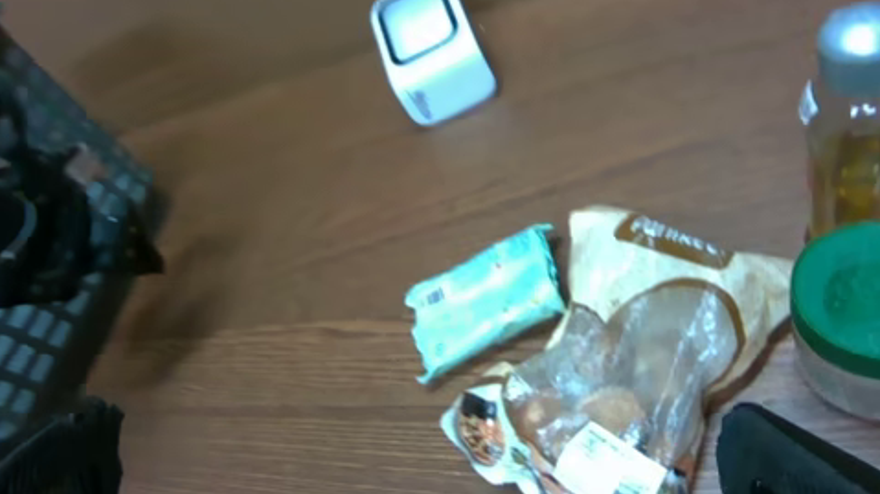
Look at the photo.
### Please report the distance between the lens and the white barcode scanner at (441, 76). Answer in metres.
0.55 metres.

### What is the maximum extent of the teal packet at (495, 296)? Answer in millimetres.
114 millimetres.

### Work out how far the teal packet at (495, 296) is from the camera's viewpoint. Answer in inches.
16 inches.

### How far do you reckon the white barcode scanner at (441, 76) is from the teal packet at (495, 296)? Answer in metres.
0.23 metres.

